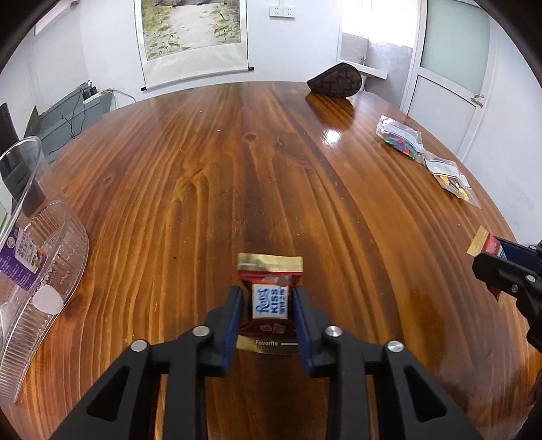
Which is closest to the camera between the surface at (248, 297) and the surface at (334, 223)? Answer in a sentence. -> That's the surface at (248, 297).
Tell me how far into the scene the surface at (142, 313) sits, measured from the camera. Answer in a sentence. -> The camera is 11.8 cm from the surface at (142, 313).
What's farther from the viewpoint: the surface at (99, 210) or the surface at (425, 353)? Answer in a sentence. -> My answer is the surface at (99, 210).
For this image, determine the depth of the surface at (233, 152). Answer in a sentence. -> The surface at (233, 152) sits about 23.3 cm away.
Would you say the surface at (180, 193) lies more than 7.7 cm from where the camera is? -> Yes.
